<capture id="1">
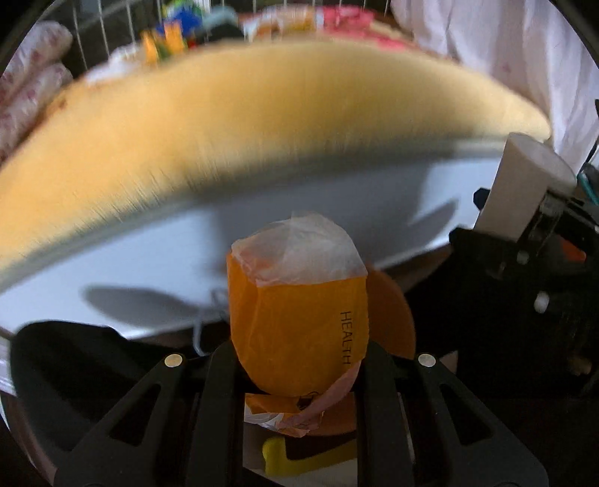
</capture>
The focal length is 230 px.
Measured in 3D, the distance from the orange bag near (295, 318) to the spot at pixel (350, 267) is three centimetres.
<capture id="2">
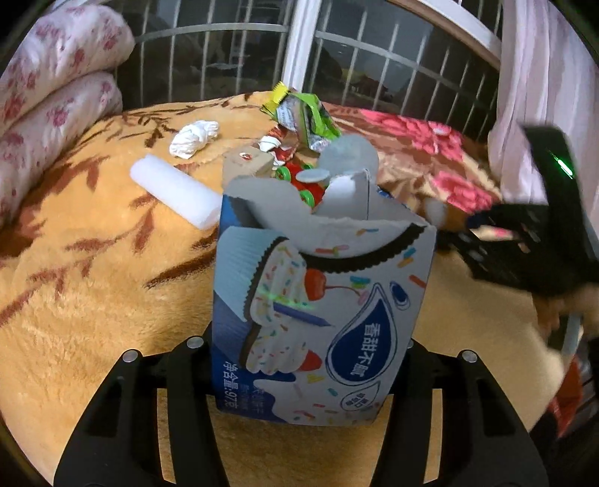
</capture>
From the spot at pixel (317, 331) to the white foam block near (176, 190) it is seventeen centimetres.
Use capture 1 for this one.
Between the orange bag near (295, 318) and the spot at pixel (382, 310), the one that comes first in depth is the orange bag near (295, 318).
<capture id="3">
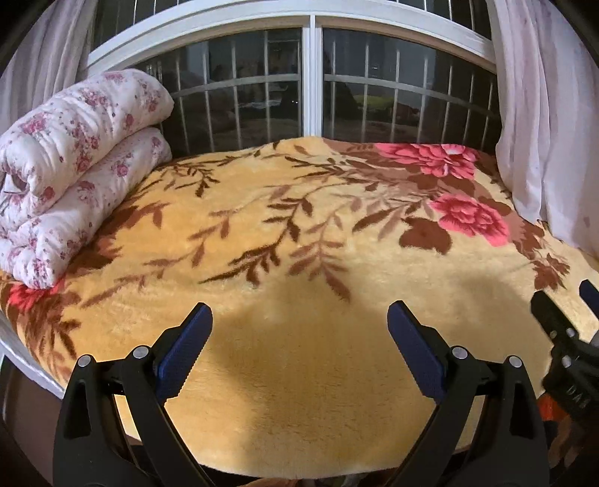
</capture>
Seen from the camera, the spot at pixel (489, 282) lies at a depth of twenty-three centimetres.
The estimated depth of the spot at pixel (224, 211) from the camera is thirty-five centimetres.
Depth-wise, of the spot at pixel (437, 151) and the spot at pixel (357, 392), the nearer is the spot at pixel (357, 392).
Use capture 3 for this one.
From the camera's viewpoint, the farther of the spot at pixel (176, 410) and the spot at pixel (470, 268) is the spot at pixel (470, 268).
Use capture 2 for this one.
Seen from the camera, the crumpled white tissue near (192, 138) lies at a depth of twenty-two centimetres.
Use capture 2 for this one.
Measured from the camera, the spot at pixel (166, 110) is thirty-six centimetres away.
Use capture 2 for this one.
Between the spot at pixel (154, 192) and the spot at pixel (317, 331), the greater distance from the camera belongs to the spot at pixel (154, 192).
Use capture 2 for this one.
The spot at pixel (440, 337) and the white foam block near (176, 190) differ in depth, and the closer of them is the spot at pixel (440, 337).
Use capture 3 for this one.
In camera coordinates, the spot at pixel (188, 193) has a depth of forty centimetres.
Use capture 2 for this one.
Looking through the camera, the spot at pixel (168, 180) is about seventeen centimetres away.
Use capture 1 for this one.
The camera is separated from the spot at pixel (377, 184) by twenty-five centimetres.
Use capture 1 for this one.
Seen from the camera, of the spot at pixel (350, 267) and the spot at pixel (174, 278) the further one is the spot at pixel (174, 278).
